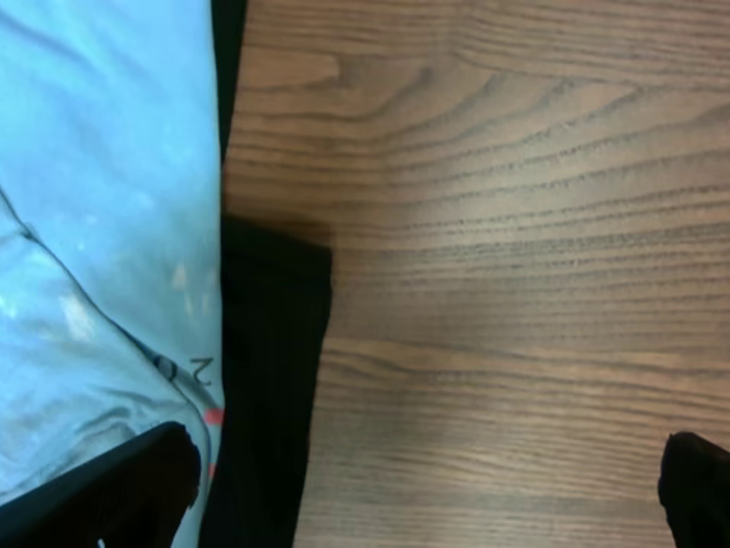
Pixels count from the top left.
the light blue garment at (81,174) horizontal offset from tool tip: 0.140 metres to the left.
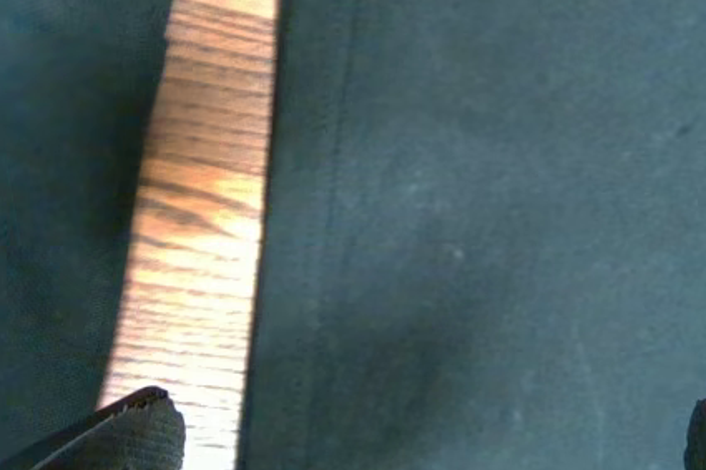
the black garment at (57,7) horizontal offset from tool tip: 0.087 metres to the left.
